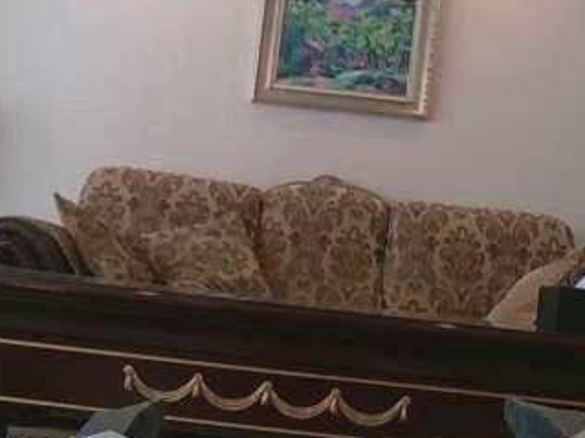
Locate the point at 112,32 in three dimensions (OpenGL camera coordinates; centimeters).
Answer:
(-81.6, 84.8, -330.4)

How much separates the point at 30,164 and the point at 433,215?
5.898 feet

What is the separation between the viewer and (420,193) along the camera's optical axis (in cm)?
318.8

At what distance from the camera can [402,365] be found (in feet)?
3.586

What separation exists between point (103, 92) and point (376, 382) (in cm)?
252.8

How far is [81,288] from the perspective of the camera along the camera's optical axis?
1.090 meters

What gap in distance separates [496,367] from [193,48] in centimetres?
253.4

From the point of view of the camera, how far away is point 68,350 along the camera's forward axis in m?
1.114

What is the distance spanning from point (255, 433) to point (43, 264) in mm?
1408

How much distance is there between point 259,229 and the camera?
2908 mm

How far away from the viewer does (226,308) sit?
1089mm

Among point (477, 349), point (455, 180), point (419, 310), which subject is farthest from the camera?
point (455, 180)

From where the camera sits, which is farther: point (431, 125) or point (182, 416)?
point (431, 125)

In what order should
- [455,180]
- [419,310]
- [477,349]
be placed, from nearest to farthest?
[477,349] < [419,310] < [455,180]

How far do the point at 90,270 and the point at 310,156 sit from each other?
121.1cm

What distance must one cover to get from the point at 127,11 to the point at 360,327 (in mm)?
2628

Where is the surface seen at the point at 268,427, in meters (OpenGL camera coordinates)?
(-0.037, -0.324, -1.099)

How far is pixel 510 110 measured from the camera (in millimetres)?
3214

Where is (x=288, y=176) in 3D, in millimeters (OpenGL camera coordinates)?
(-16, 185, -3213)

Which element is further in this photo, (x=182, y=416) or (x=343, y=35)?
(x=343, y=35)

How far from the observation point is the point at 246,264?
271.6 centimetres

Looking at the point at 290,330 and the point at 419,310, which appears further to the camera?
the point at 419,310

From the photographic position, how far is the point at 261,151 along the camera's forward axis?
3229mm
